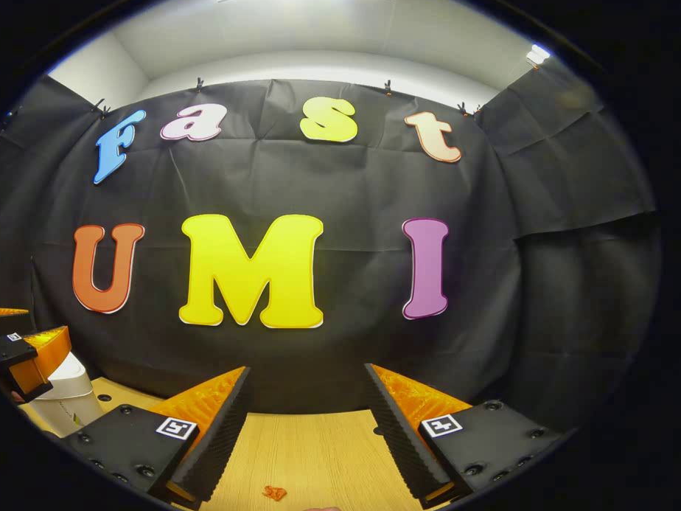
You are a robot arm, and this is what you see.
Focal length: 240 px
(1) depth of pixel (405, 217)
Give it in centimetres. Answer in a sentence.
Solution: The camera sees pixel (405, 217) at a depth of 60.3 centimetres.
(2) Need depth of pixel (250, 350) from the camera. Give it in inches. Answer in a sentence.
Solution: The range from the camera to pixel (250, 350) is 18.7 inches.
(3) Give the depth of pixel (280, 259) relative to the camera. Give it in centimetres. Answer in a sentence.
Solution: Measured from the camera, pixel (280, 259) is 51.4 centimetres away.
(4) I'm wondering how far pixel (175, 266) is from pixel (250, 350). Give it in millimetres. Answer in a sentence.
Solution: The straight-line distance between pixel (250, 350) and pixel (175, 266) is 292 millimetres.
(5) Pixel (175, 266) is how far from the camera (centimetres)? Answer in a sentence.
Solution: The range from the camera to pixel (175, 266) is 45.6 centimetres.
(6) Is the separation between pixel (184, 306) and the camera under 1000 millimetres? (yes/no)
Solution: Yes.
